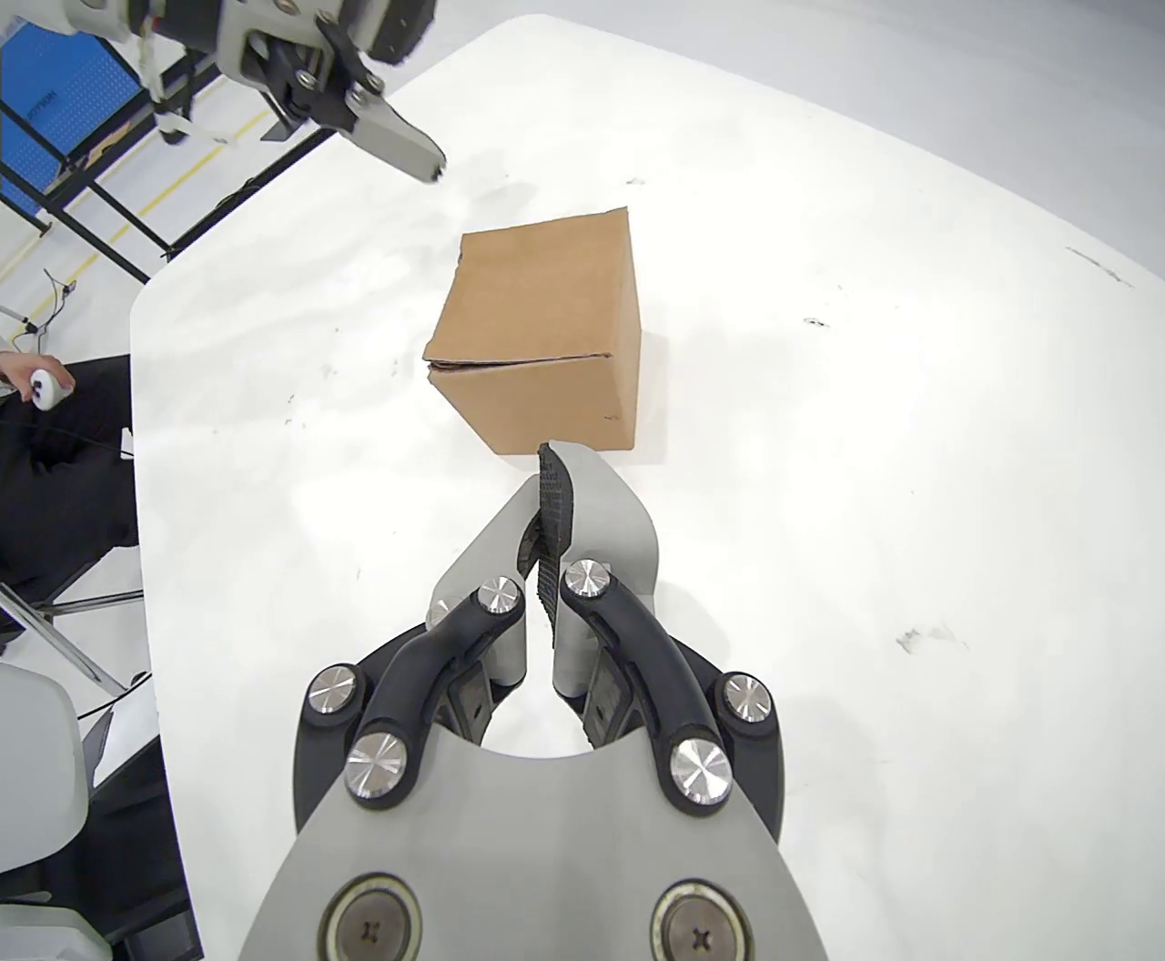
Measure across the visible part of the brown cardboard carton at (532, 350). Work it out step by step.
True span ≈ 11.0 cm
Edges: (527, 225), (536, 450)
Span in the image = √((536 - 527)² + (450 - 225)²) = 225 px
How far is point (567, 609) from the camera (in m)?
0.078
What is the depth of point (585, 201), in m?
0.319
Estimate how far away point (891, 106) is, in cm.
117.9
